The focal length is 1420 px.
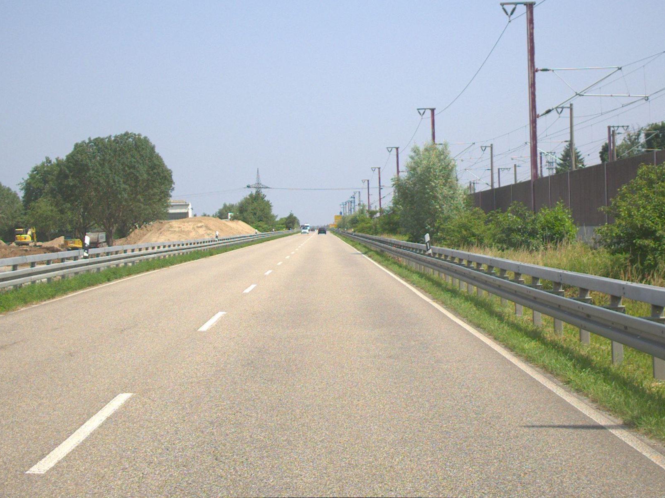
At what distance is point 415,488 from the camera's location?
8.35 m

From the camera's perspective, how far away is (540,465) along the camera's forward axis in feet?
30.3

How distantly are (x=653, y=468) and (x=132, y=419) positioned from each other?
4192 mm

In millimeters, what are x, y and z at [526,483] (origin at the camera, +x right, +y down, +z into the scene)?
(1171, 1407, 8582)

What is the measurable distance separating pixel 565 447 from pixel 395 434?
128 cm

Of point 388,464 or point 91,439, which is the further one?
point 91,439

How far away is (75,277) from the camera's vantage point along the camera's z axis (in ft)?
124

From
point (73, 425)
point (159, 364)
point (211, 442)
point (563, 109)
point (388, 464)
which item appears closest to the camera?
point (388, 464)

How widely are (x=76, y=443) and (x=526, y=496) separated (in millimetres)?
3436

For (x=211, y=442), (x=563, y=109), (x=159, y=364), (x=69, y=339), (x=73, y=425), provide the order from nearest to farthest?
(x=211, y=442), (x=73, y=425), (x=159, y=364), (x=69, y=339), (x=563, y=109)

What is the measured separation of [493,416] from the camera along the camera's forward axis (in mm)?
11502

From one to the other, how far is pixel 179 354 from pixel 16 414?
5.30 m

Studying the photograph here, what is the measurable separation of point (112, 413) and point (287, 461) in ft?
8.81

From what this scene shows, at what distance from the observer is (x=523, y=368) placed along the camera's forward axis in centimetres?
1547

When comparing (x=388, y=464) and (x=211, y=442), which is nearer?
(x=388, y=464)

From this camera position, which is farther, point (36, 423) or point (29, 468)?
point (36, 423)

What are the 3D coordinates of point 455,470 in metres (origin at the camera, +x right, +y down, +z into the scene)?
(0.78, 1.40, 9.03)

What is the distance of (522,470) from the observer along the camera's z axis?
899cm

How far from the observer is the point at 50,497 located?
26.3 ft

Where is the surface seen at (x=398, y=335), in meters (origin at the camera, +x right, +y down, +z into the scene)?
(0.92, 1.20, 19.75)

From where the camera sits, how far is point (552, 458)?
9411 millimetres

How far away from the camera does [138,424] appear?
10937mm

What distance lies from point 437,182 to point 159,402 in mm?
63798
